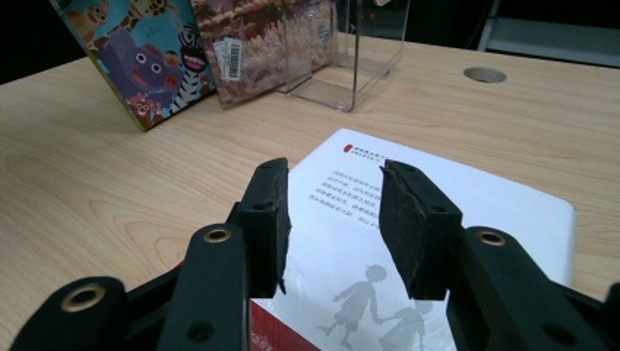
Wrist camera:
Query: distance from the surface at <21, 141> to the surface at <174, 195>, in cm? Use a full sentence.
Result: The real-world distance between the surface at <21, 141> and the surface at <174, 195> is approximately 19.7 centimetres.
Query: Tell me the distance between the camera and the surface at <435, 160>. Give it in cm. Use a full sentence.
Result: The estimated depth of the surface at <435, 160> from the camera is 20.0 centimetres.
Query: For this image, determine the depth of the surface at <408, 242>. Give it in cm. Use a full sentence.
Result: The image puts the surface at <408, 242> at a depth of 8.2 centimetres.
Query: Is the surface at <21, 141> further away from the camera than the surface at <613, 192>?
Result: Yes
Query: I wonder if the surface at <98, 141> is further away from the camera than the surface at <174, 195>.
Result: Yes
Query: I need the actual distance from the surface at <98, 141> to the surface at <104, 68>, not the on-screen one. Give it in cm. Use a full sentence.
Result: The direct distance between the surface at <98, 141> and the surface at <104, 68> works out to 6.9 centimetres.
Query: Along the viewing direction, how far away is the surface at <104, 68>, in cm? Use a full sentence.
Result: The surface at <104, 68> lies at roughly 28.2 centimetres from the camera.
